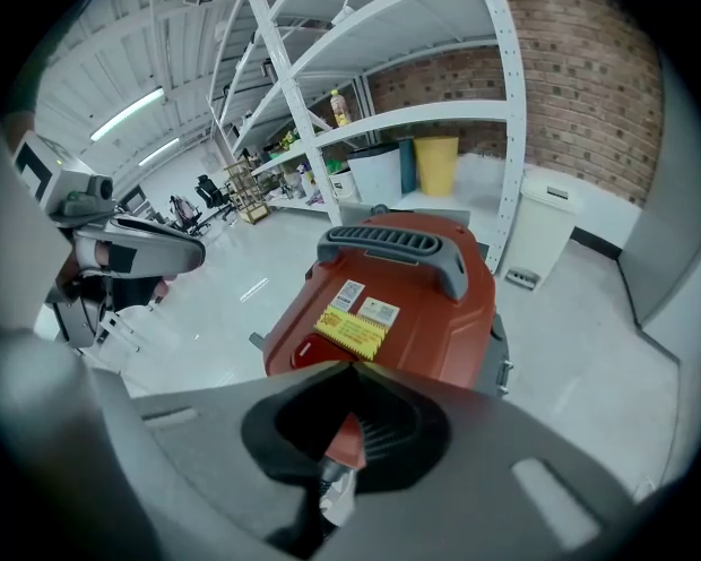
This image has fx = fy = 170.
Question: By what amount is pixel [410, 224] deeper than pixel [435, 338]?
Answer: 0.076 m

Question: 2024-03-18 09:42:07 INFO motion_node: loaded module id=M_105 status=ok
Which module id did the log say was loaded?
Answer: The log says module M_105 was loaded.

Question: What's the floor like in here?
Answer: It's a pale, glossy floor that reflects the lights.

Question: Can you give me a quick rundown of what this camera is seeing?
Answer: A wide-angle view shows a red-orange case or machine with a grey handle and a yellow label, just beyond the gripper. Behind it are white metal shelves holding bins and bottles, with a white pedal bin to the right by a brick wall. On the left there's another piece of robot-like equipment, with office chairs further back.

